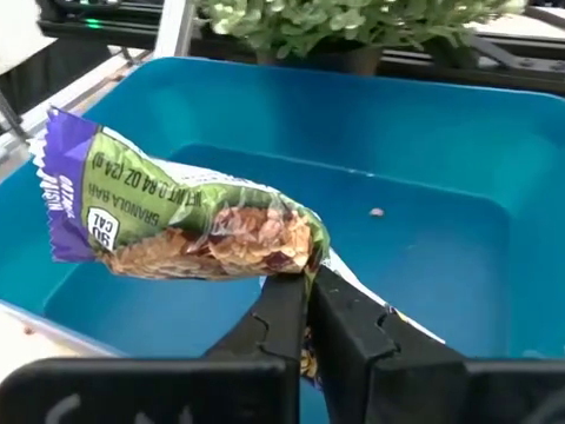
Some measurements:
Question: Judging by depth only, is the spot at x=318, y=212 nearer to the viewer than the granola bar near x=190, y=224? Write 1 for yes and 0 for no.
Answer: 0

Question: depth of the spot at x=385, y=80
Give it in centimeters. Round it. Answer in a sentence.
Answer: The spot at x=385, y=80 is at a depth of 21 cm.

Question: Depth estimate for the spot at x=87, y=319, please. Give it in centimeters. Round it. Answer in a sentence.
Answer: The estimated depth of the spot at x=87, y=319 from the camera is 20 cm.

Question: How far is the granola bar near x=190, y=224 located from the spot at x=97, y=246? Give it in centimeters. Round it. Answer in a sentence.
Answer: Between the granola bar near x=190, y=224 and the spot at x=97, y=246, the distance is 3 cm.

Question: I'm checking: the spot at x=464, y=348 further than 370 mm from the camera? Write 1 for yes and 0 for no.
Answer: 0

